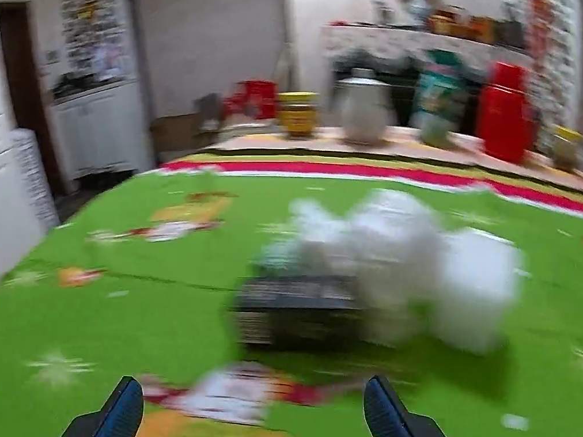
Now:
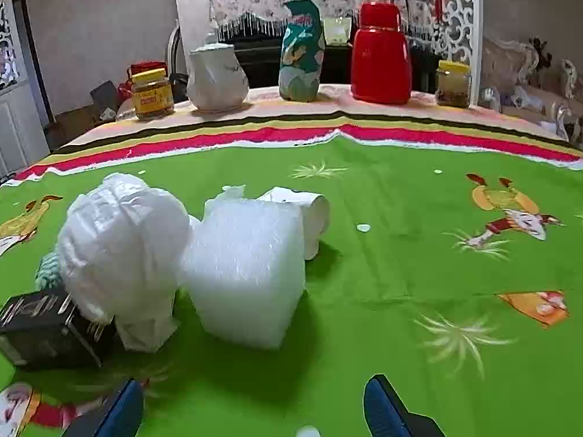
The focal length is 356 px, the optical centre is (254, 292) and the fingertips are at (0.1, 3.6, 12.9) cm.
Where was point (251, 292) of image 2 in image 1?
[482, 309]
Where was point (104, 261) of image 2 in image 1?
[409, 262]
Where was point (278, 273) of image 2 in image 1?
[504, 296]
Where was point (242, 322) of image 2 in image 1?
[467, 331]
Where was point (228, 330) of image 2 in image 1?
[455, 336]
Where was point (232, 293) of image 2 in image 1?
[469, 307]
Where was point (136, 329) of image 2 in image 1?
[390, 324]
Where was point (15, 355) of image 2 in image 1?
[261, 333]
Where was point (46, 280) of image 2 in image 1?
[270, 268]
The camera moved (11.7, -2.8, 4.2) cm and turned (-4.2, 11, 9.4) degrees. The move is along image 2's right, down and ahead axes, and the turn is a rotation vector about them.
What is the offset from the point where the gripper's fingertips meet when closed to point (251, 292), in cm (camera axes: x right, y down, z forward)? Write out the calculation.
Same point in image 1: (482, 309)
Lens distortion: too large to triangulate
Estimated depth ~ 17.8 cm
Right of the camera = (x - centre x) * depth / focal length = (251 - 254) * 17.8 / 356 = -0.2 cm
Down from the camera = (y - centre y) * depth / focal length = (292 - 292) * 17.8 / 356 = 0.0 cm
From the fingertips = (right, down, depth) - fingertips = (-0.2, 0.0, 17.8) - (0.1, 3.6, 12.9) = (-0.3, -3.6, 4.9) cm
Would the fingertips close on that exact spot? no
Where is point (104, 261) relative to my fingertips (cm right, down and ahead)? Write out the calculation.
Same point in image 1: (409, 262)
Lens distortion: too large to triangulate
Estimated depth ~ 16.5 cm
Right of the camera ~ -7.4 cm
Down from the camera ~ -1.6 cm
From the fingertips = (right, down, depth) - fingertips = (-7.4, -1.6, 16.5) - (0.1, 3.6, 12.9) = (-7.5, -5.2, 3.6) cm
Would the fingertips close on that exact spot? no
